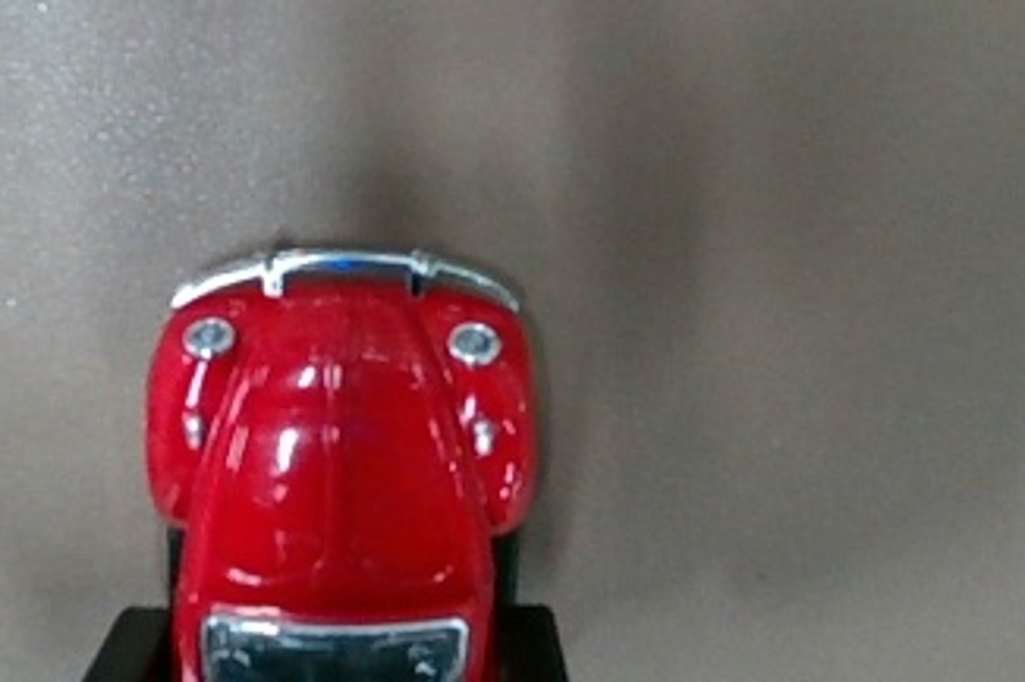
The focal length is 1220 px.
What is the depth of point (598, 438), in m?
0.16
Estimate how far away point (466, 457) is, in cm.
14.1
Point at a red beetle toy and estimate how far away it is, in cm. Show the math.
Pixel: (341, 394)
Endpoints: (174, 600), (498, 600)
Size in the image = 498 - 174 = 324 px
Actual size ≈ 3.7 cm
Distance from the camera = focal length × actual size / size in the image = 1220 × 3.7 / 324 = 13.9 cm
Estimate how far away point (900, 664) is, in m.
0.16
